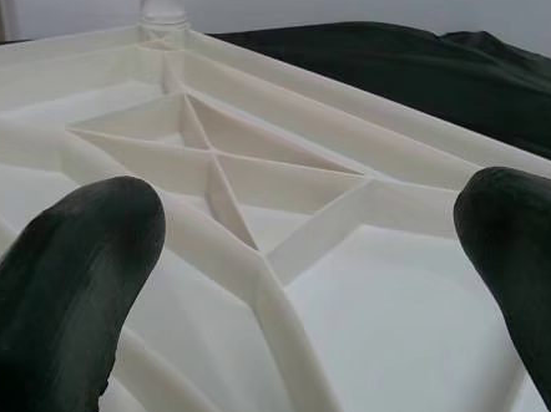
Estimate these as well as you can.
In three-dimensional space, how far apart are point (43,46) and point (308,132) in cm? Reply in plain English. Answer: approx 22.3 centimeters
Camera distance of point (249,102) in cm? Reply in plain English. Answer: I'd say 37.8 centimeters.
Pick the nearer of point (243,106) and point (256,406). Reply in plain English. Answer: point (256,406)
Which one is deeper in the image, point (308,132) or point (64,334)? Reply in plain English. Answer: Point (308,132) is deeper.
Depth of point (43,46) minus depth of point (106,239) in cm? Reply in plain English. Answer: Depth difference is 31.0 centimeters.
Judging from the image, how far is point (256,406) from point (64,334) in cm? Reply in plain English. Answer: Looks like 10.7 centimeters.
Q: distance between point (243,106) and point (106,239) in cm? Reply in plain English. Answer: It's about 31.4 centimeters.
